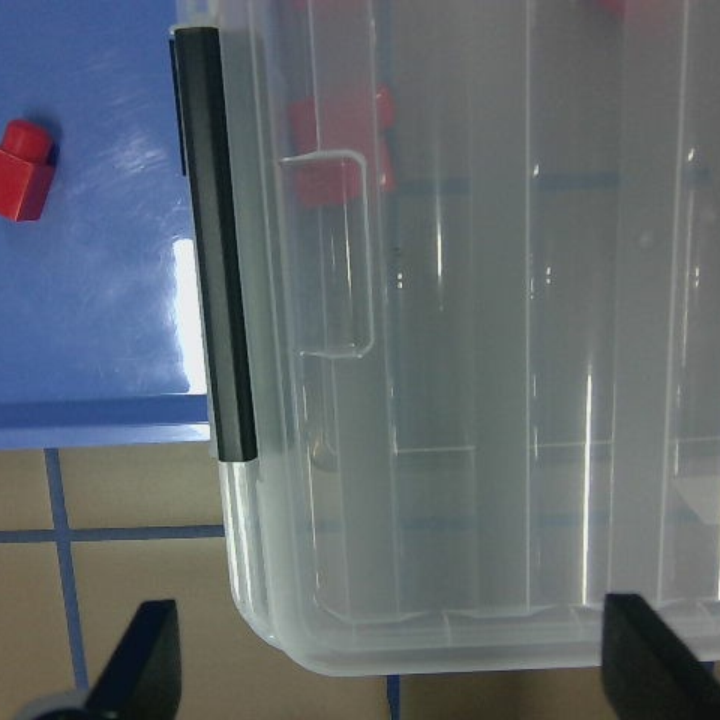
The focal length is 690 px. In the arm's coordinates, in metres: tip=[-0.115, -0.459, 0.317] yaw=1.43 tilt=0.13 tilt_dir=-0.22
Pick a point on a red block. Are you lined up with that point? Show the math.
Red block: at (14, 179)
Spot straight below the gripper: (355, 339)
Error right in the image ≈ -0.208 m
Error up in the image ≈ 0.105 m
Image right, in the arm's axes = (cos(yaw), sin(yaw)) = (cos(1.43), sin(1.43)) = (0.140, 0.990)
Image up, in the arm's axes = (-sin(yaw), cos(yaw)) = (-0.990, 0.140)
Move = error right × image right + error up × image up = -0.208 × (0.140, 0.990) + 0.105 × (-0.990, 0.140) = (-0.133, -0.191) m
Target = tip + move = (-0.115, -0.459) + (-0.133, -0.191) = (-0.248, -0.650) m
Length of the move = √((-0.133)² + (-0.191)²) = 0.233 m
Lined up (within 0.02 m)? 0.233 ≥ 0.02, so no
